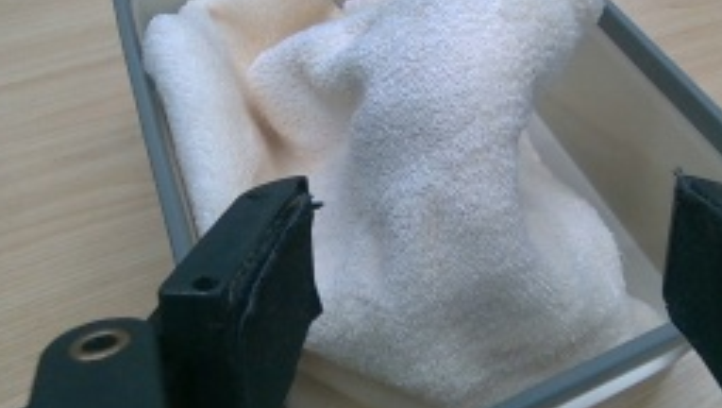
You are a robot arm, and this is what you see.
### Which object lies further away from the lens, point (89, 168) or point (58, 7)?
I'd go with point (58, 7).

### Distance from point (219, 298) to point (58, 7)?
Just about 42.5cm.

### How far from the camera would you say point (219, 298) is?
Point (219, 298) sits about 7.0cm away.

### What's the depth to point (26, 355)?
I'd estimate 28.1cm.

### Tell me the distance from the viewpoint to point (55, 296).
Close to 29.7cm.

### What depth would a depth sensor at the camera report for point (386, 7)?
The depth is 20.2cm.

